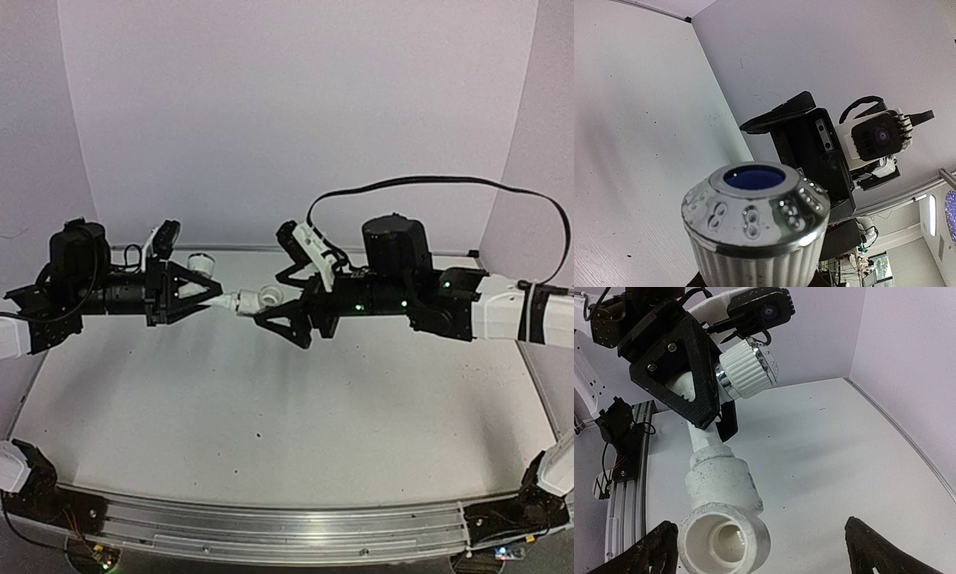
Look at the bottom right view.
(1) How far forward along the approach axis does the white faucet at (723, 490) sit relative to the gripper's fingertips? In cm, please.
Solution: 1 centimetre
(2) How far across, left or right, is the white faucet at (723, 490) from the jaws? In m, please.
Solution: Left 0.02 metres
